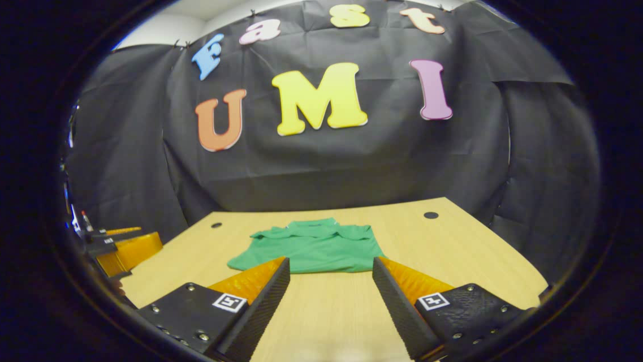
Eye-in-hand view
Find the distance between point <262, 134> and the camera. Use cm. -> about 70.0 cm
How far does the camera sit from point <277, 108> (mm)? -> about 671 mm
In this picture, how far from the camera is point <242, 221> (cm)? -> about 71.0 cm
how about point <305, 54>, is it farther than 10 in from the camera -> yes
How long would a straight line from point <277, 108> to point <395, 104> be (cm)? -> about 46.7 cm
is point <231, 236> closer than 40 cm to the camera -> no
